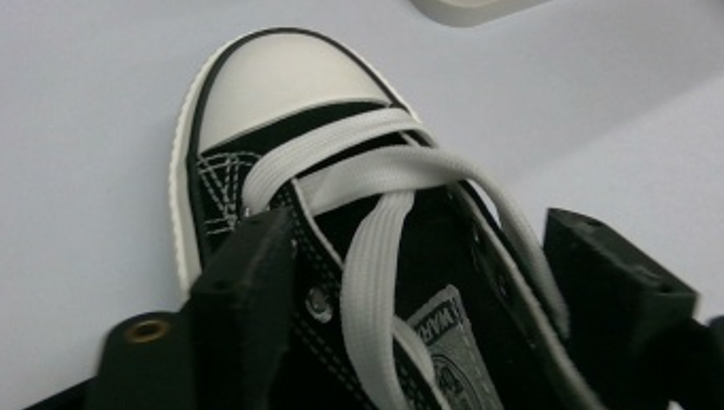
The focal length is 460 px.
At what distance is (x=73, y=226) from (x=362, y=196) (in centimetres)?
11.5

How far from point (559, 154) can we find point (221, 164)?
14.3cm

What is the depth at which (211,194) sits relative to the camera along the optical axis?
4.51 inches

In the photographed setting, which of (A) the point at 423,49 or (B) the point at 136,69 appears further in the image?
(A) the point at 423,49

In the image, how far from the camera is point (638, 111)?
217mm

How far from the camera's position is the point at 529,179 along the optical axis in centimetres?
18.9

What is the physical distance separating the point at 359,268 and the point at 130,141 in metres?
0.134

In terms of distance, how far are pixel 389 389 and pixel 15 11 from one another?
0.237 meters

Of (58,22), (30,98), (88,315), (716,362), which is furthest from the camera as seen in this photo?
(58,22)

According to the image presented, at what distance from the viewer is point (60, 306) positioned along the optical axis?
5.69 inches

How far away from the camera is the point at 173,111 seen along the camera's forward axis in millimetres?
189

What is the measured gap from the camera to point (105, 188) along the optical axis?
6.61 inches

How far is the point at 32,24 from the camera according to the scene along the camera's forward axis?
0.678 ft

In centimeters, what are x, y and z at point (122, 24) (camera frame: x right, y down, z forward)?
(-10.8, -8.2, 21.2)

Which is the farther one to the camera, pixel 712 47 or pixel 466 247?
pixel 712 47

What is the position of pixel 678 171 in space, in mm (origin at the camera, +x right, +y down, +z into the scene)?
(141, -15, 200)

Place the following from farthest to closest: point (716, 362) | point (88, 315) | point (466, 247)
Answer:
point (88, 315) > point (466, 247) > point (716, 362)

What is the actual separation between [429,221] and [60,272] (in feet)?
0.406

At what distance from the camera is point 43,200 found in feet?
0.535

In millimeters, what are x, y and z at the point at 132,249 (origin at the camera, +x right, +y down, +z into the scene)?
(-77, 15, 157)

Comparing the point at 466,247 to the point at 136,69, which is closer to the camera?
the point at 466,247

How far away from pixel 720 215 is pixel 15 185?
10.83 inches

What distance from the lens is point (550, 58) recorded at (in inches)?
9.08
